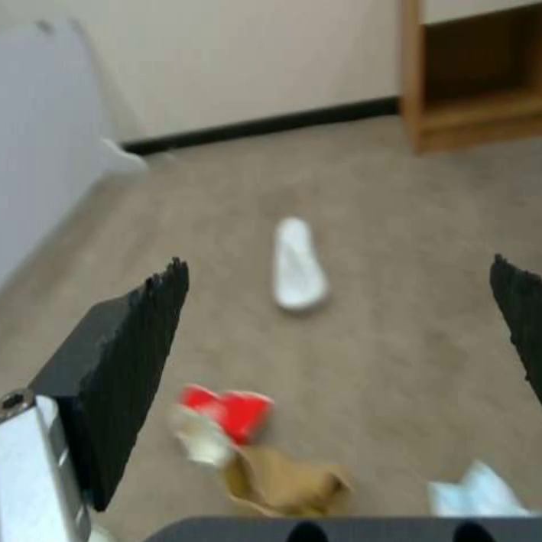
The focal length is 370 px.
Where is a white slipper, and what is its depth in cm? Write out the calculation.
Location: (300, 280)
Endpoints: (274, 264), (319, 264)
Size in pixels = 319 − 274 = 45 px
True size ≈ 9.9 cm
Distance from the camera = focal length × true size / size in pixels = 370 × 9.9 / 45 = 81.4 cm
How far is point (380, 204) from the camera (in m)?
0.990
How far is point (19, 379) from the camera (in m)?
0.746
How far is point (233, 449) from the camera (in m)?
0.489
